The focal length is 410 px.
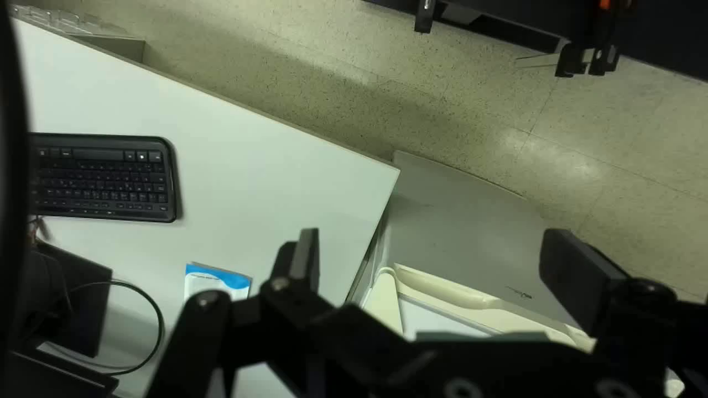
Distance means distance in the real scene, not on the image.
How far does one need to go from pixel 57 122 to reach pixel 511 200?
4.068 feet

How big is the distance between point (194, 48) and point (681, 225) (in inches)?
74.10

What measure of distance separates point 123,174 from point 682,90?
1640 millimetres

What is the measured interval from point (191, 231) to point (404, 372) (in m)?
0.79

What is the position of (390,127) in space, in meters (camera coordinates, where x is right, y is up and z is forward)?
(0.130, 0.261, 1.466)

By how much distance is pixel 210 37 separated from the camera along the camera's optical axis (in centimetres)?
145.8

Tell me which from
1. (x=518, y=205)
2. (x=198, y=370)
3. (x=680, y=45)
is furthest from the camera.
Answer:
(x=518, y=205)

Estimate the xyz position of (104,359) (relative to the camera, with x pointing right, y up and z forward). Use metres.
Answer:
(-0.582, -0.373, 0.947)

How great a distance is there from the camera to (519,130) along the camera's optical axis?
1.42 meters

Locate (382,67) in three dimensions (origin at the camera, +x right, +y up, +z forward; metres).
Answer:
(0.097, 0.461, 1.406)

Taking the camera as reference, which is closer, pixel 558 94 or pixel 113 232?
pixel 113 232

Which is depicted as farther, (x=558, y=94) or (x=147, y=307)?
(x=558, y=94)

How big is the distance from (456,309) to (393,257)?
0.395 ft

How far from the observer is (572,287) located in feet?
0.46

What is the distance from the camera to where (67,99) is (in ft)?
2.43

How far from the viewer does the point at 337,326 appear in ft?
0.29

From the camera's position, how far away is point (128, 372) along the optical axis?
944mm

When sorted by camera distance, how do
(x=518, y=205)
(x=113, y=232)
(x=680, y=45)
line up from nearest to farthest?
1. (x=680, y=45)
2. (x=113, y=232)
3. (x=518, y=205)

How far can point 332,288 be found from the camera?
0.79m

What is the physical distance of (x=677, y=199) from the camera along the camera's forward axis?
1.45 m

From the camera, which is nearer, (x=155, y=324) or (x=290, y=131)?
(x=290, y=131)

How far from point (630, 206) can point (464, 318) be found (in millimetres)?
1220

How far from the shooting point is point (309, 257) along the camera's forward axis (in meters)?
0.13
